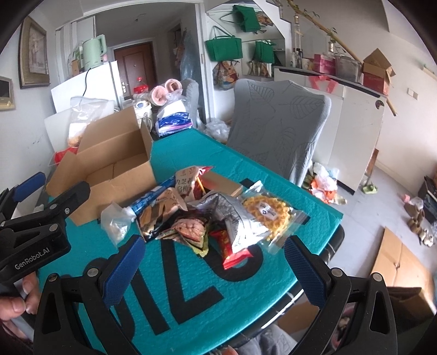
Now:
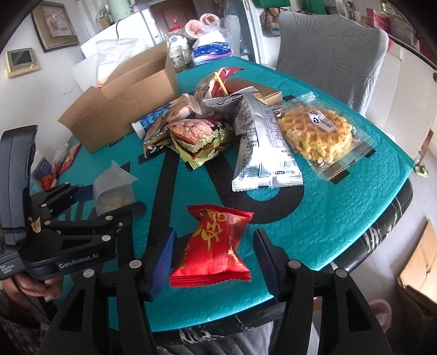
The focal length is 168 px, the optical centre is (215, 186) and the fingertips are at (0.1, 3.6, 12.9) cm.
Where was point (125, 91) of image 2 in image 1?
[114, 177]
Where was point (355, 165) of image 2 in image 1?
[294, 233]
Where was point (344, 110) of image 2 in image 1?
[286, 186]
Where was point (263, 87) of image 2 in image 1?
[230, 181]
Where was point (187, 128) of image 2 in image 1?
[190, 229]
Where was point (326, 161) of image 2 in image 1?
[274, 236]
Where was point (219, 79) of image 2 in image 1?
[198, 179]
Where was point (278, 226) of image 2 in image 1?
[252, 280]
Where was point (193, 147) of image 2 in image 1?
[199, 244]
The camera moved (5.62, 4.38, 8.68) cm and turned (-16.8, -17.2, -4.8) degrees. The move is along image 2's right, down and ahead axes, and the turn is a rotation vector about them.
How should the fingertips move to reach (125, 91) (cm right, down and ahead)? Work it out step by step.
Match in image 1: (114, 177)
Lens distortion: too large to triangulate
Estimated depth ≈ 22.1 cm
Right of the camera ≈ -15.1 cm
Down from the camera ≈ -15.9 cm
From the fingertips = (right, down, depth) − fingertips = (-15.1, -15.9, 22.1) − (0.1, 3.6, 12.9) = (-15.2, -19.5, 9.2) cm
Between the fingers? no
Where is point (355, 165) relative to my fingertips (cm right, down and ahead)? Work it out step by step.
Match in image 1: (294, 233)
Lens distortion: too large to triangulate
Estimated depth ≈ 12.7 cm
Right of the camera ≈ 14.3 cm
Down from the camera ≈ -2.1 cm
From the fingertips = (right, down, depth) − fingertips = (14.3, -2.1, 12.7) − (0.1, 3.6, 12.9) = (14.2, -5.7, -0.2) cm
Between the fingers? no
